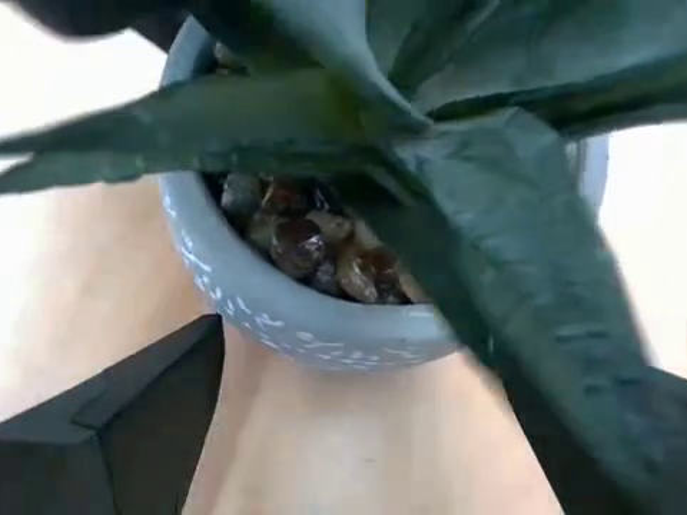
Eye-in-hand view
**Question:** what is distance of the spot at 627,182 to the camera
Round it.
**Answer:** roughly 21 cm

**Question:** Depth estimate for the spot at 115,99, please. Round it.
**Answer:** roughly 17 cm

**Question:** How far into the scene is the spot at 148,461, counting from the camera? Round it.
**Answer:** roughly 7 cm

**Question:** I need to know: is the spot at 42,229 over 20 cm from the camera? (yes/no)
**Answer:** no

